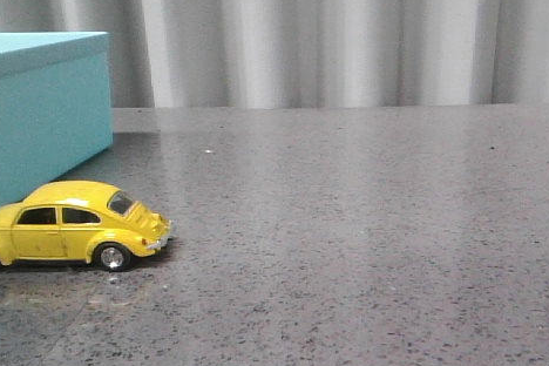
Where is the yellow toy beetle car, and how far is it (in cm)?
(67, 221), 30.1 cm
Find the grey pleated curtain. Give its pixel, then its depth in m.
(180, 35), 0.708 m
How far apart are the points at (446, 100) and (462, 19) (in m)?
0.095
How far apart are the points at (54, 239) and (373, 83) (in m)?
0.497
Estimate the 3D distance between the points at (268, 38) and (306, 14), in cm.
8.1
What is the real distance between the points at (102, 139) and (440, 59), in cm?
42.0
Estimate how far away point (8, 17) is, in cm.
70.4
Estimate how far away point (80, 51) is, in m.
0.470
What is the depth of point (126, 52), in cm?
78.1
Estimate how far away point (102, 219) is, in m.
0.302
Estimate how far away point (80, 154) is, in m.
0.483
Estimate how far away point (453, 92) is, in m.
0.713
